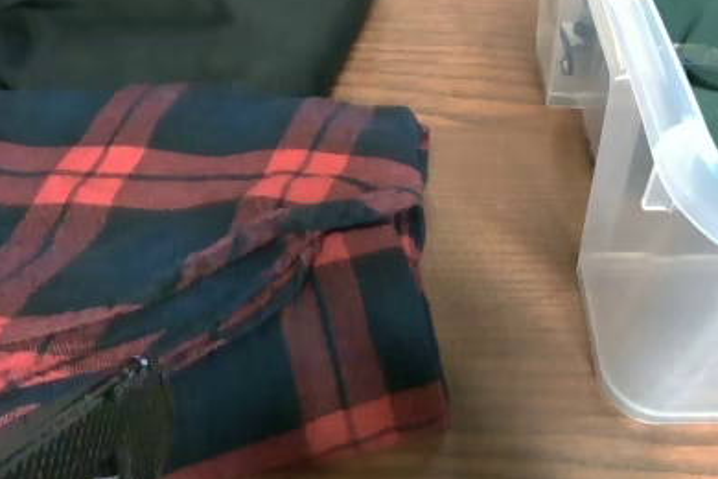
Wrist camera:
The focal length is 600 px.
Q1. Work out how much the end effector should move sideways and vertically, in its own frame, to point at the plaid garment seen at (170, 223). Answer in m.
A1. left by 0.095 meters, down by 0.036 meters

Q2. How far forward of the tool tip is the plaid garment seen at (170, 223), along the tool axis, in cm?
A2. approx. 10.8 centimeters

